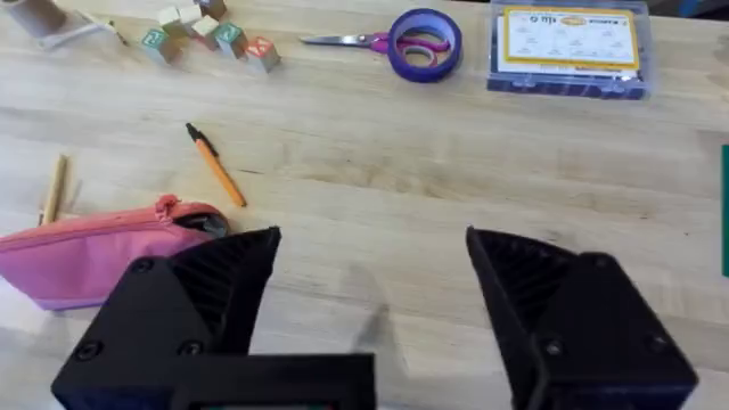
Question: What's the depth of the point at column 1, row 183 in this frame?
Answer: about 21.1 inches

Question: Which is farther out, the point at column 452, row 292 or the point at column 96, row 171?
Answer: the point at column 96, row 171

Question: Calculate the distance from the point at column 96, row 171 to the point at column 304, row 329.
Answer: about 13.5 inches

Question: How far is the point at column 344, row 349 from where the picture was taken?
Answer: about 16.7 inches

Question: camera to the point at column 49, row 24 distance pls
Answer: about 24.8 inches

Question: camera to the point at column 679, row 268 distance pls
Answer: about 16.9 inches

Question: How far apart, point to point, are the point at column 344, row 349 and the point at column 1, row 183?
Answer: about 19.4 inches

